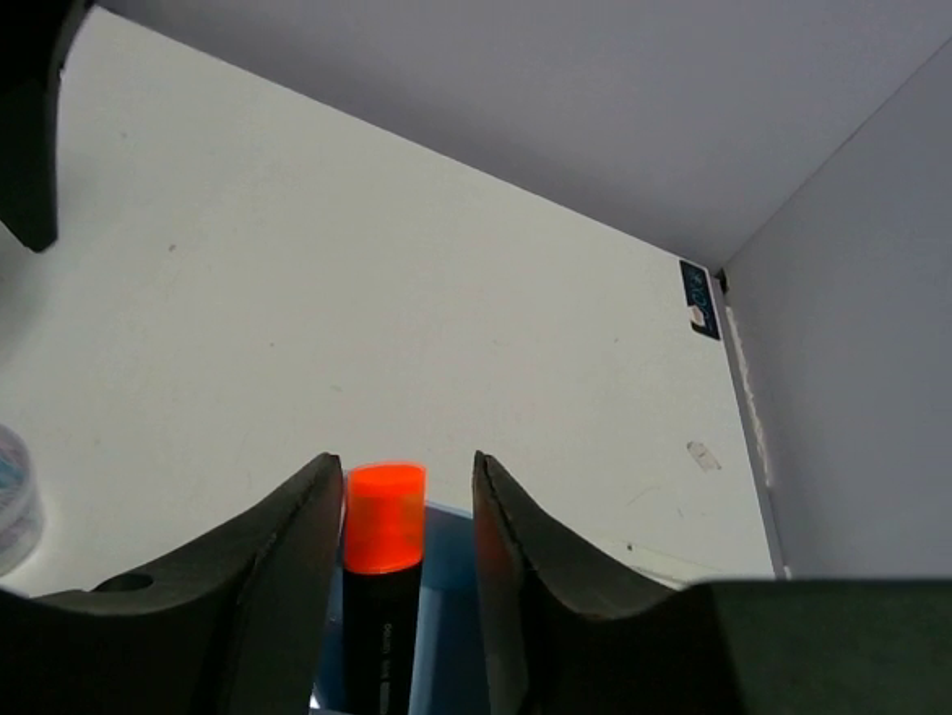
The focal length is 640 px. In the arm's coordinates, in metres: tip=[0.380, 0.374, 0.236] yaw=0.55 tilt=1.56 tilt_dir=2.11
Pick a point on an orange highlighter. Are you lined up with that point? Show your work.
Orange highlighter: pixel (387, 491)
Going straight down, the gripper lands at: (243, 688)
Error right in the image ~ 0.010 m
Error up in the image ~ 0.021 m
Image right, in the arm's axes = (cos(yaw), sin(yaw)) = (cos(0.55), sin(0.55)) = (0.853, 0.523)
Image up, in the arm's axes = (-sin(yaw), cos(yaw)) = (-0.523, 0.853)
Move = error right * image right + error up * image up = 0.010 * (0.853, 0.523) + 0.021 * (-0.523, 0.853) = (-0.002, 0.023) m
Target = tip + move = (0.380, 0.374) + (-0.002, 0.023) = (0.378, 0.397) m
Distance to move = sqrt((-0.002)**2 + 0.023**2) = 0.023 m
Lined up (within 0.02 m)? 0.023 >= 0.02, so no
